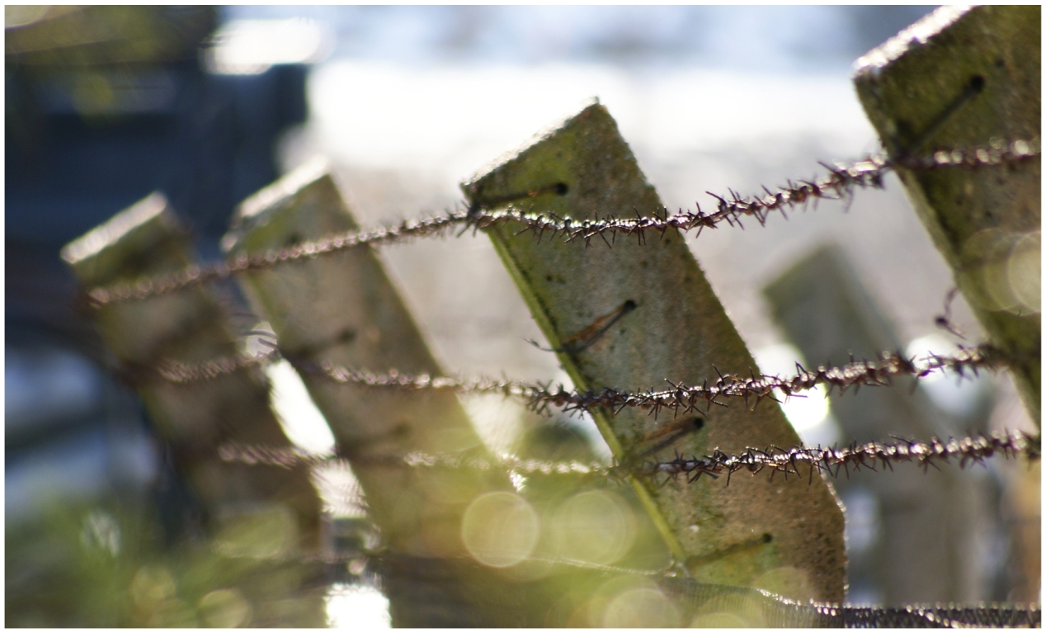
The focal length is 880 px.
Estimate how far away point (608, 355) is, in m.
0.794
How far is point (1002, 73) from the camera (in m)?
0.644
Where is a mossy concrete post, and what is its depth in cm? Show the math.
Pixel: (658, 354)
Edge pixels: (528, 144), (804, 597)
Size in pixels = √((804 − 528)² + (597 − 144)²) = 530 px
Real size ≈ 48.0 cm
Depth = focal length × real size / size in pixels = 880 × 48.0 / 530 = 79.7 cm
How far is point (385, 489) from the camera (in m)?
1.117
